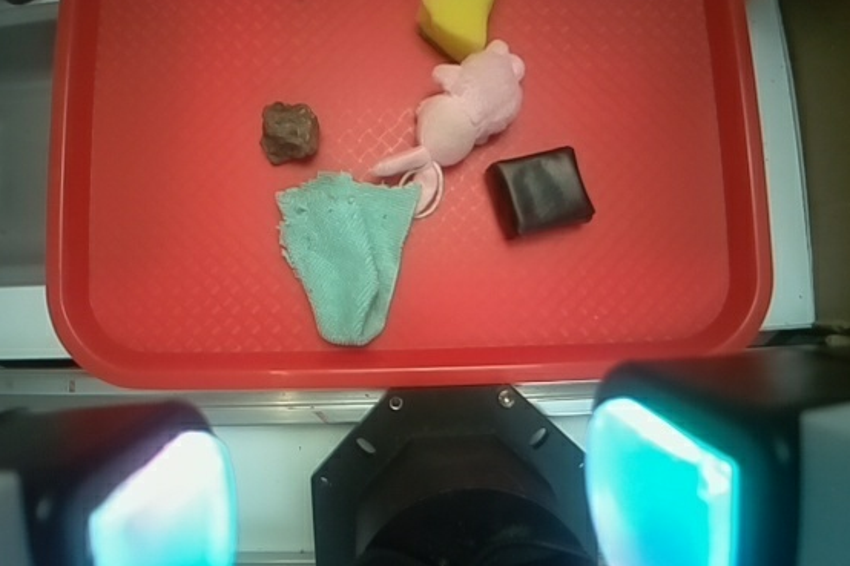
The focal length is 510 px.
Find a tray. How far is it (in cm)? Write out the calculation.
Pixel: (164, 66)
Edge pixels: (52, 135), (760, 135)
Size in the image = 760 - 52 = 708 px
True size ≈ 40.2 cm
Depth = focal length * true size / size in the image = 510 * 40.2 / 708 = 29.0 cm
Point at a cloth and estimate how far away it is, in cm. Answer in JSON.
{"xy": [344, 252], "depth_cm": 26.5}
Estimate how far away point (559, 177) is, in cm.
26.6
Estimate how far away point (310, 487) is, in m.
0.26
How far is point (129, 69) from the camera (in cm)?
28.6
